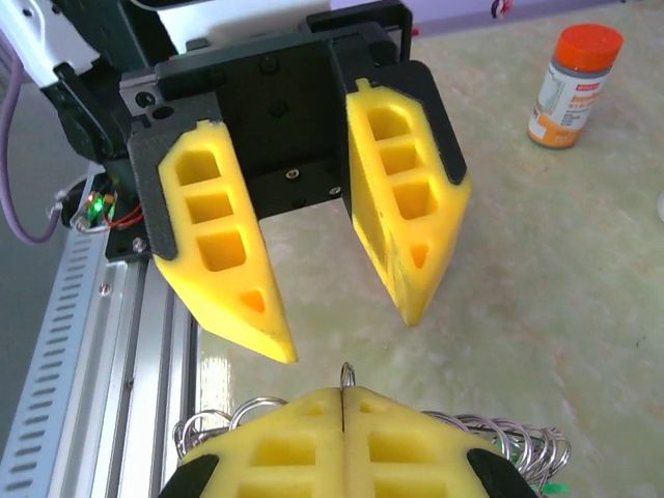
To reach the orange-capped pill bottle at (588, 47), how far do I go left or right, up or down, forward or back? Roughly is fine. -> 22 centimetres to the right, 9 centimetres up, 32 centimetres forward.
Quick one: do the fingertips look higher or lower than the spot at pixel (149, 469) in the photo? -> Higher.
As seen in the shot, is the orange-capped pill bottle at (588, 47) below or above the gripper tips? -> Above.
